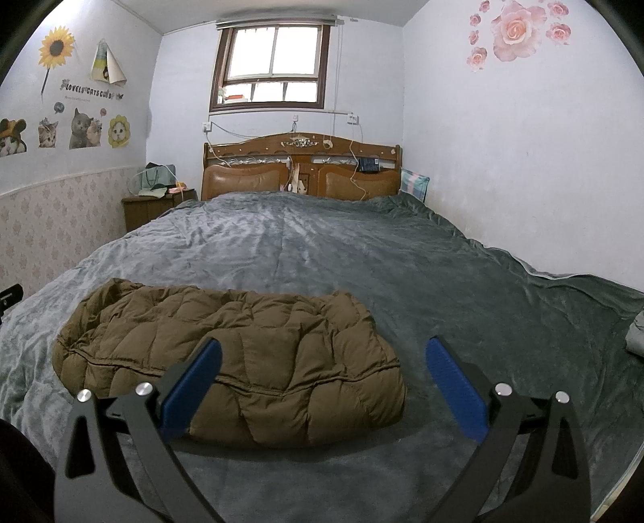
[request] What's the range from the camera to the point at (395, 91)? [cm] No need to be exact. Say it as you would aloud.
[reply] one hundred eighty-four centimetres
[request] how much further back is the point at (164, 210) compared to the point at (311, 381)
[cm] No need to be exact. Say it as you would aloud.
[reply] one hundred forty-six centimetres
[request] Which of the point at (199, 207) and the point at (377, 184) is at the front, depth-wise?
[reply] the point at (199, 207)
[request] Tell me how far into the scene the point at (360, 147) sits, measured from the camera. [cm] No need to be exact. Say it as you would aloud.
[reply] two hundred centimetres
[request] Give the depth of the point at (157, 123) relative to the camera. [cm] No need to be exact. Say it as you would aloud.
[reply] one hundred seventy-six centimetres
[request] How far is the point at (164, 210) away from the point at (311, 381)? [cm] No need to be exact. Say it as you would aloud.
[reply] two hundred three centimetres
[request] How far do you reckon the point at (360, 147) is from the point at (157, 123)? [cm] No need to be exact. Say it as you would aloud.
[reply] two hundred three centimetres
